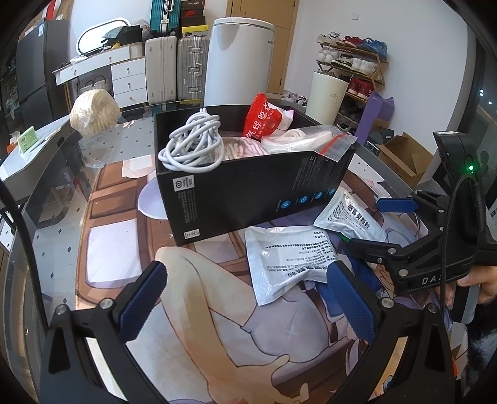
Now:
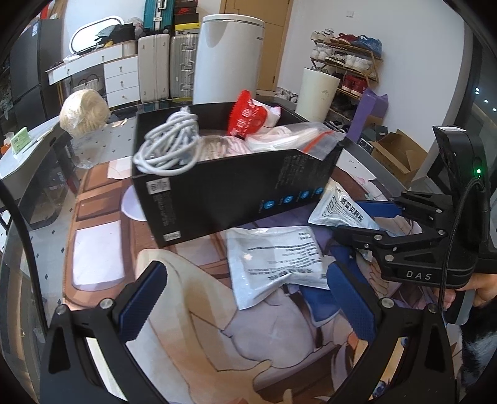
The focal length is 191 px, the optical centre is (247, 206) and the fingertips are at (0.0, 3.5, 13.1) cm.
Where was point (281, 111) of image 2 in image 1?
[294, 114]
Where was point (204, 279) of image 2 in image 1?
[223, 276]
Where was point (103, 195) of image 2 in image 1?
[118, 194]
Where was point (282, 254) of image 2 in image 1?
[298, 252]
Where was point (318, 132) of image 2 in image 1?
[332, 135]
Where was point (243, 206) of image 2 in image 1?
[260, 205]
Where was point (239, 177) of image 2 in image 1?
[259, 177]
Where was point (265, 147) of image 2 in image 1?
[282, 149]
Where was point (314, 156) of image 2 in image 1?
[330, 157]
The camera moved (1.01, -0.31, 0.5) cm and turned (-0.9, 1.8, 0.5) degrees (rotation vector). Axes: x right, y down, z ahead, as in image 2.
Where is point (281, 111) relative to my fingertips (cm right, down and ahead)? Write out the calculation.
In image 1: (294, 114)
Lens distortion: too large to triangulate
Estimated depth ≈ 21.6 cm
Right of the camera ≈ 4.3 cm
Down from the camera ≈ -12.0 cm
From the fingertips = (right, down, depth) − fingertips = (4.3, -12.0, 21.6) − (0.0, 3.5, 13.1) = (4.3, -15.5, 8.5) cm
If I closed now, would that point be between the fingertips? no
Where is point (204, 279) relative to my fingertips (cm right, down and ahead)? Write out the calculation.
In image 1: (223, 276)
Lens distortion: too large to triangulate
Estimated depth ≈ 13.1 cm
Right of the camera ≈ -3.2 cm
Down from the camera ≈ 5.4 cm
From the fingertips = (right, down, depth) − fingertips = (-3.2, 5.4, 13.1) − (0.0, 3.5, 13.1) = (-3.2, 1.9, 0.0) cm
If I closed now, would that point be between the fingertips? no
